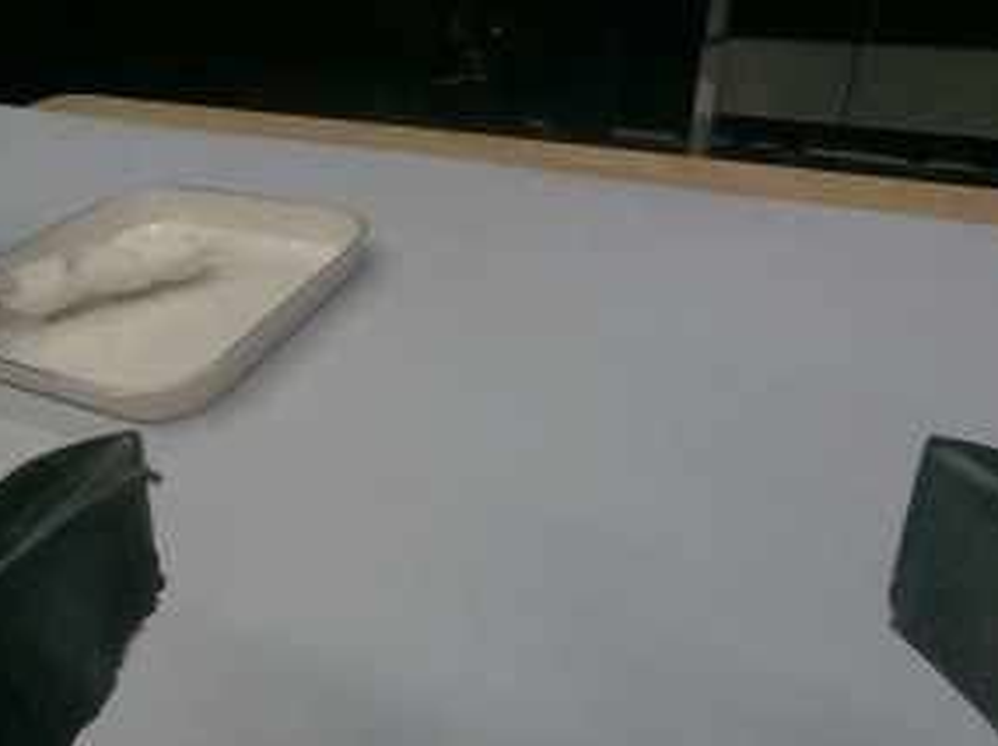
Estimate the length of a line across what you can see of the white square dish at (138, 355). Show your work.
True span ≈ 15.8 cm
Edges: (8, 380), (333, 207)
Span in pixels = √((333 − 8)² + (380 − 207)²) = 368 px
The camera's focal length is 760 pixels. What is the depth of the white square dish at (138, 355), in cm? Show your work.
Distance from the camera = focal length × true span ÷ span in pixels = 760 × 15.8 ÷ 368 = 32.6 cm
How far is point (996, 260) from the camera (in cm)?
31.8
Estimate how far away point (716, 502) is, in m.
0.223
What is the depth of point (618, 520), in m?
0.220
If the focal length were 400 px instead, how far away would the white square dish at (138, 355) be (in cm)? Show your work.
Distance from the camera = focal length × true span ÷ span in pixels = 400 × 15.8 ÷ 368 = 17.2 cm
